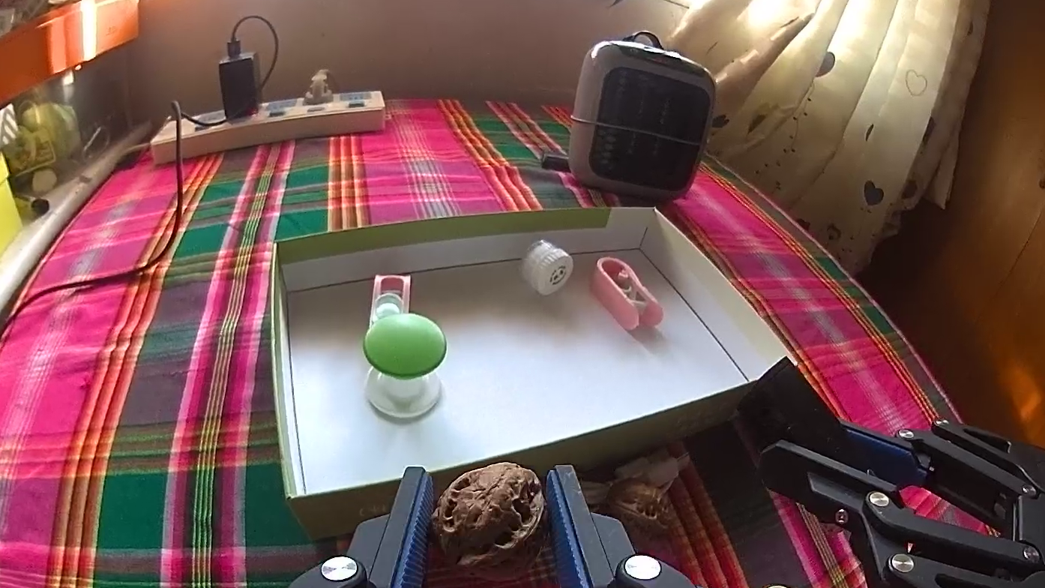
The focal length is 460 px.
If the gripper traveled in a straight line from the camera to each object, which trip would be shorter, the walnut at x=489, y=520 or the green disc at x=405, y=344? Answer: The walnut.
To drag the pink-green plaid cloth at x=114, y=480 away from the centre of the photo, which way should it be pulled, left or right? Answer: Left.
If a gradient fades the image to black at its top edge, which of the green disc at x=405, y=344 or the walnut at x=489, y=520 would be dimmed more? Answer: The green disc.
